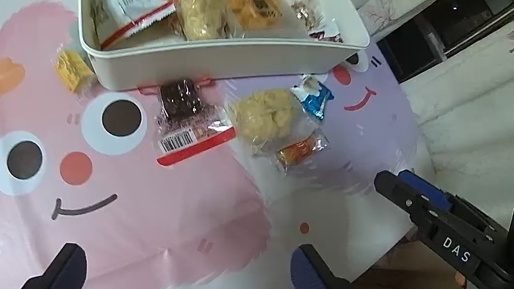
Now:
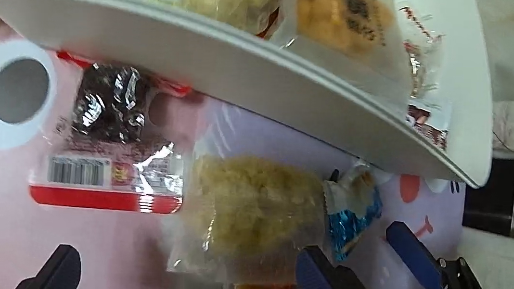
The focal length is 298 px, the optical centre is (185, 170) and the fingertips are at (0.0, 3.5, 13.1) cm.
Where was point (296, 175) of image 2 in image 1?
[276, 92]
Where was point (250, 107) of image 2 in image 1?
[239, 75]
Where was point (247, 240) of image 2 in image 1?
[272, 126]
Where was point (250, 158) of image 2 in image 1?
[252, 93]
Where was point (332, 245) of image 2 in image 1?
[312, 115]
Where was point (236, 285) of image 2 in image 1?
[280, 152]
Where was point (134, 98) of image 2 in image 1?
[190, 91]
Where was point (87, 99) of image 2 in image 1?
[169, 101]
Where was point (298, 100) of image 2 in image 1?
[257, 58]
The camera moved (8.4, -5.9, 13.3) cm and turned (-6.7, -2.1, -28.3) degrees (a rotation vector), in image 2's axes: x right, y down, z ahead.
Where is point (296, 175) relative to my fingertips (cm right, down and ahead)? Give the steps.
In image 1: (276, 92)
Lens distortion: small
Without the rotation = (276, 92) rotated by (6.7, 2.1, 28.3) degrees = (326, 112)
Parallax in y = 112 − 175 = -63 px
Pixels from centre = 112 − 170 = -58 px
Depth = (focal length × move down − pixels from centre × move ahead) / parallax = (298 × (-5.9) − (-58) × 13.3) / (-63) = (-1758.2 − (-771.4)) / (-63) = -986.8 / (-63) = 15.7 cm
Right of the camera ≈ 6.2 cm
Down from the camera ≈ 0.3 cm
Offset = (right, down, depth) − fingertips = (6.2, 0.3, 15.7) − (0.0, 3.5, 13.1) = (6.2, -3.2, 2.6) cm
Between the fingers? no
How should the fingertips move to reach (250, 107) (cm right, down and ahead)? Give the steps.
In image 1: (239, 75)
Lens distortion: too large to triangulate
Depth ≈ 15.6 cm
Right of the camera ≈ 3.6 cm
Down from the camera ≈ -3.4 cm
Offset = (right, down, depth) − fingertips = (3.6, -3.4, 15.6) − (0.0, 3.5, 13.1) = (3.6, -6.9, 2.5) cm
Between the fingers? no
